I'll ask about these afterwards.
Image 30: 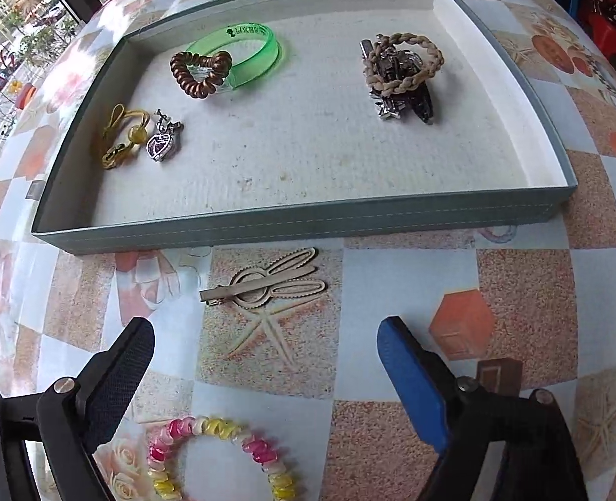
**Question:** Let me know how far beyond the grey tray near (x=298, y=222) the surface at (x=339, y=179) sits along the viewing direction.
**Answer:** 3 cm

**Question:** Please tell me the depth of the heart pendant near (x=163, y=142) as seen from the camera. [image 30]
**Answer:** 17 cm

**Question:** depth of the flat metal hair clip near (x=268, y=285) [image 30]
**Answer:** 14 cm

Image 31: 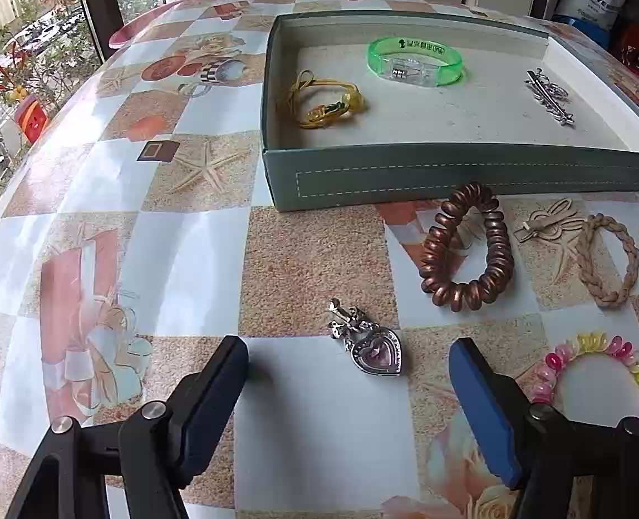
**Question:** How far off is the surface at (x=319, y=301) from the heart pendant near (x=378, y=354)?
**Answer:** 3 cm

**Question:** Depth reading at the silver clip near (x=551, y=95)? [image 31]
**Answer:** 22 cm

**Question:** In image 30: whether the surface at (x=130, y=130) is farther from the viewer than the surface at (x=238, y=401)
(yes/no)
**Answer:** Yes

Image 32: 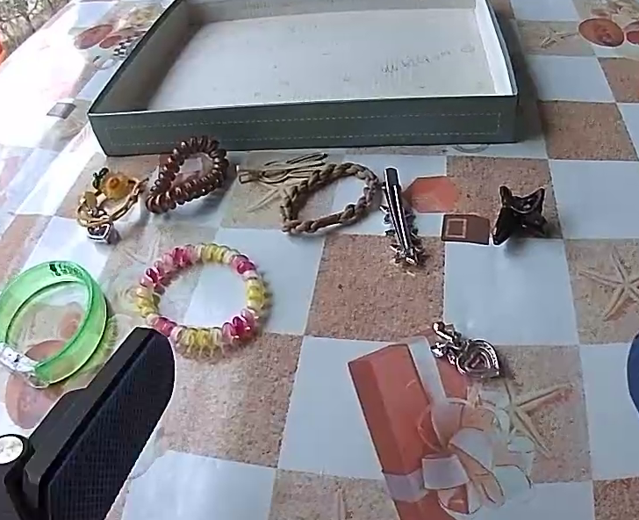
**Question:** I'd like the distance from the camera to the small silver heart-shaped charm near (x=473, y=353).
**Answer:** 23 cm

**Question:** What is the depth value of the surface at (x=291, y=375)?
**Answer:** 24 cm

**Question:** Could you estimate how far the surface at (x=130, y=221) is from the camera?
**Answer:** 33 cm

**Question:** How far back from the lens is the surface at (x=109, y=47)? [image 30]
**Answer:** 25 cm

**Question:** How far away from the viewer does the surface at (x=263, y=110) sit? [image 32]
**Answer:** 32 cm

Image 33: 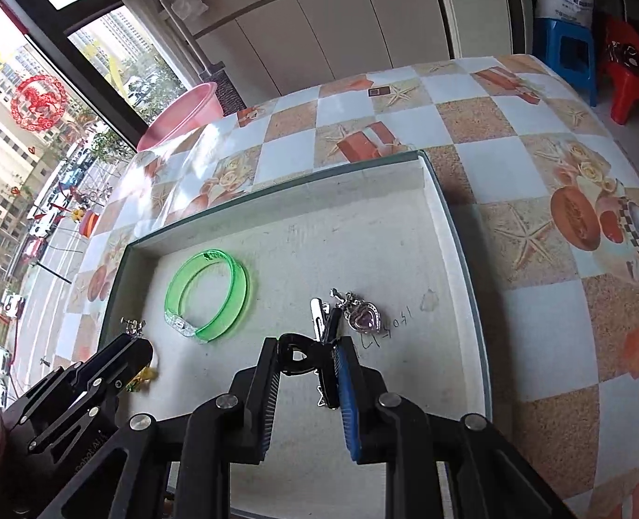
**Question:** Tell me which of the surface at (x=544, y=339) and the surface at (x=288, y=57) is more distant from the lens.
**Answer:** The surface at (x=288, y=57)

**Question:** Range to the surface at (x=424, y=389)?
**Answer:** 13 cm

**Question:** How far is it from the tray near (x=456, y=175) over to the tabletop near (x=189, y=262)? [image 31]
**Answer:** 13 cm

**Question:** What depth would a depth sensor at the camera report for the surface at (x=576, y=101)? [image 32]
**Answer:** 34 cm

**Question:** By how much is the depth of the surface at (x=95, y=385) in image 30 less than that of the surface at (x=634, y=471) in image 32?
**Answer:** 12 cm

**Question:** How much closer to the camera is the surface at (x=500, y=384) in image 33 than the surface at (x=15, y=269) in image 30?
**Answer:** 4 cm

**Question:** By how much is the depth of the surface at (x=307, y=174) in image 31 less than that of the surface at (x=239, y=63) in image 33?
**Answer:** 98 cm

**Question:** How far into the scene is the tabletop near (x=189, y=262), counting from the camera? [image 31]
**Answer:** 15 cm

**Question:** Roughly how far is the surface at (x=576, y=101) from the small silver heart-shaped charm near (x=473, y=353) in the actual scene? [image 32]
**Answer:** 22 cm

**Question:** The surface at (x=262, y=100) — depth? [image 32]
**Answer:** 38 cm

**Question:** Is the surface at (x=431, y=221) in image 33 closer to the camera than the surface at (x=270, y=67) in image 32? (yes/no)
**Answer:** Yes

